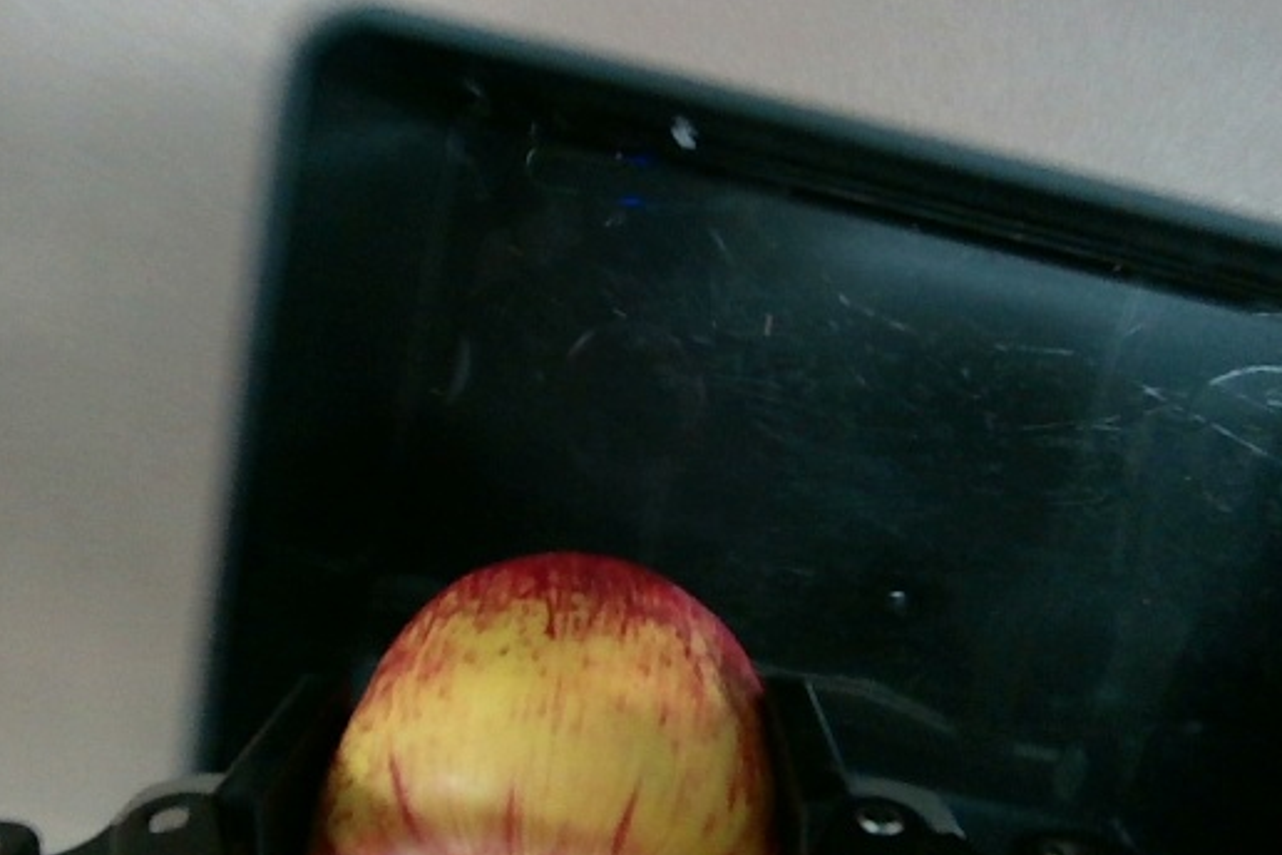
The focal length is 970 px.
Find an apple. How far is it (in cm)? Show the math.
Position in the image: (547, 786)
Edges: (334, 763), (768, 763)
Span in the image = 768 - 334 = 434 px
Actual span: about 5.9 cm
Distance from the camera = focal length * actual span / span in the image = 970 * 5.9 / 434 = 13.2 cm
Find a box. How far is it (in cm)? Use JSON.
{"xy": [1017, 451], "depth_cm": 26.8}
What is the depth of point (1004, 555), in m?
0.28
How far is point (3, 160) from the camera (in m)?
0.27
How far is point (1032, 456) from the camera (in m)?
0.27
